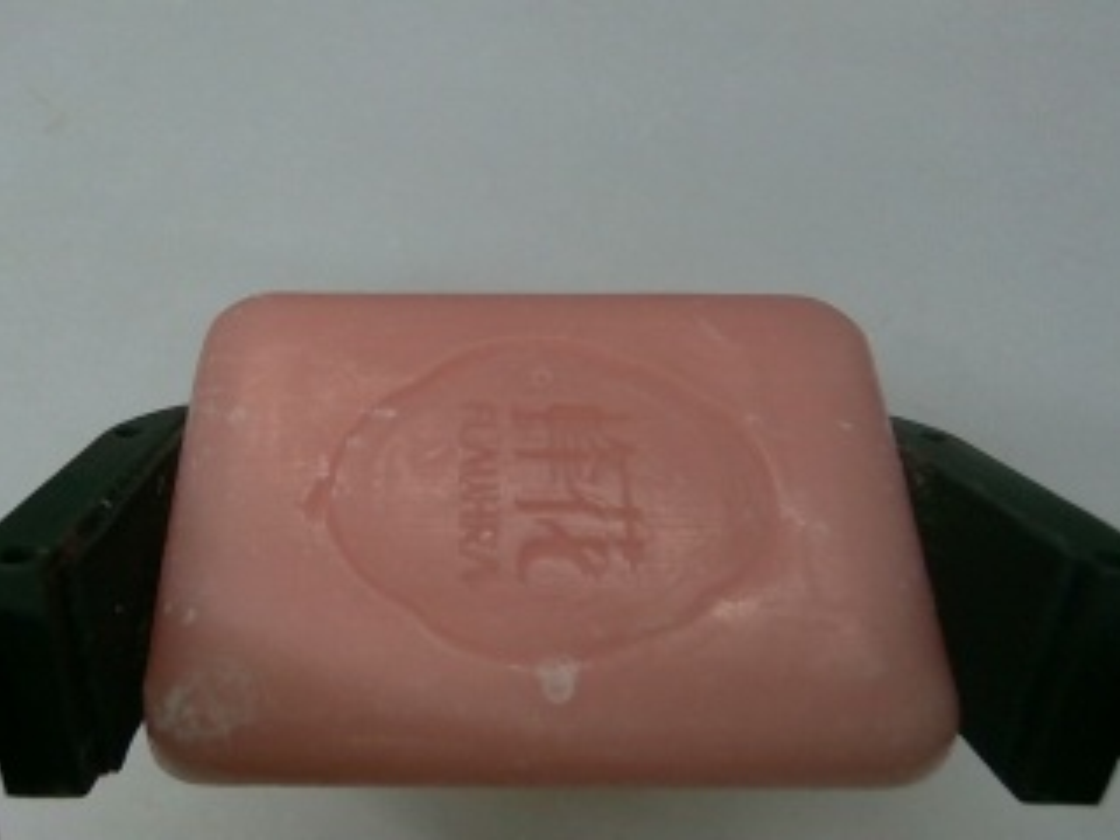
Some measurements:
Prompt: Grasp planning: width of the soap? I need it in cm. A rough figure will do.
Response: 5 centimeters

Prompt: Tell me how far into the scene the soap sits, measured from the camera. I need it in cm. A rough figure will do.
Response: 7 centimeters

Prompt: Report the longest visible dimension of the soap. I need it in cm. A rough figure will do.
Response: 7 centimeters

